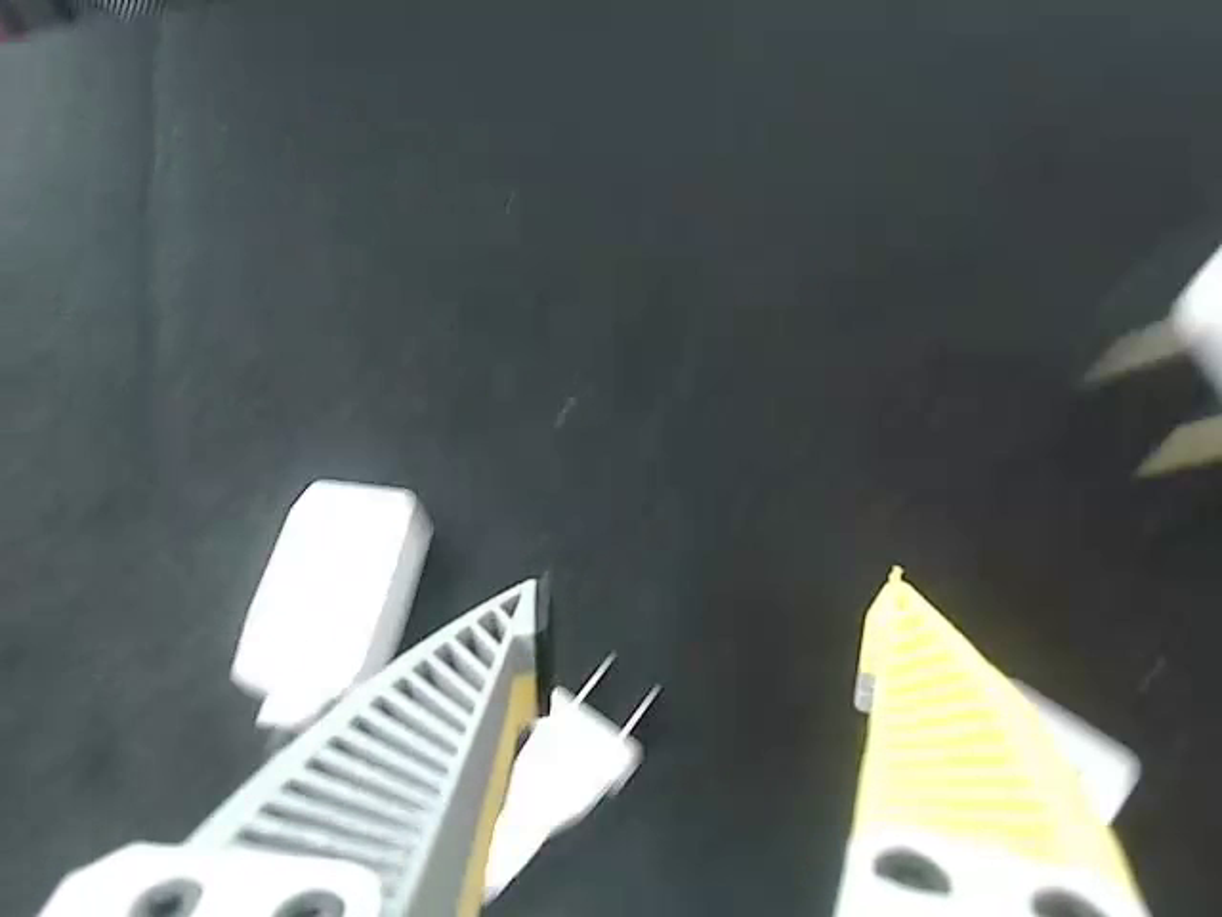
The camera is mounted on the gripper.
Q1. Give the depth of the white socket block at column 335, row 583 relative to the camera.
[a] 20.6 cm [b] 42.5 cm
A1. a

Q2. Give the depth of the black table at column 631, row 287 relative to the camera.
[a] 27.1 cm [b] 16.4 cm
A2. a

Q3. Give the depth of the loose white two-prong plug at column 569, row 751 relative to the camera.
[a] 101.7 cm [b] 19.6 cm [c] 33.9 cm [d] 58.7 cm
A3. b

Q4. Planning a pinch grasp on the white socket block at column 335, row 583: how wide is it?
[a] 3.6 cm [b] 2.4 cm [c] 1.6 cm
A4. a

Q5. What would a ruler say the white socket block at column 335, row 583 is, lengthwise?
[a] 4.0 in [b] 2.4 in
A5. b

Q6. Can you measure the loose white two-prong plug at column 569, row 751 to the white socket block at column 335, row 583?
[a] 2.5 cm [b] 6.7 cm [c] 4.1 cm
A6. b

